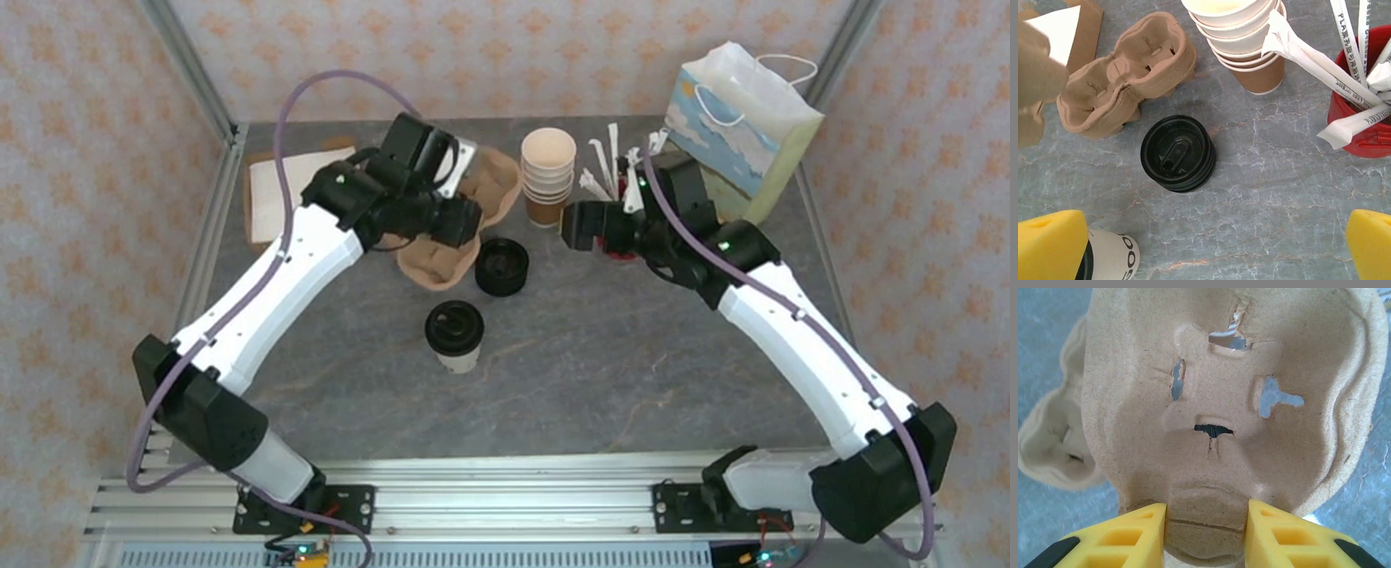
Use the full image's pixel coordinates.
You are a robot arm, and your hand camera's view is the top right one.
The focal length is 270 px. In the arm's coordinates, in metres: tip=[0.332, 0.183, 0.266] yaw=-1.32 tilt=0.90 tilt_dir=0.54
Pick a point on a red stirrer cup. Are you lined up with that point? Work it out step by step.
Red stirrer cup: at (1378, 141)
Spot straight below the gripper: (1288, 229)
Gap right in the image: about 0.094 m
Gap up in the image: about 0.072 m
Image right, in the arm's axes = (cos(yaw), sin(yaw)) = (cos(-1.32), sin(-1.32)) = (0.248, -0.969)
Image up, in the arm's axes = (-sin(yaw), cos(yaw)) = (0.969, 0.248)
Move = gap right * image right + gap up * image up = 0.094 * (0.248, -0.969) + 0.072 * (0.969, 0.248) = (0.093, -0.073) m
Goal = tip + move = (0.332, 0.183) + (0.093, -0.073) = (0.425, 0.110) m
Distance to move = sqrt(0.093^2 + (-0.073)^2) = 0.118 m
Lined up (within 0.02 m)? 0.118 >= 0.02, so no
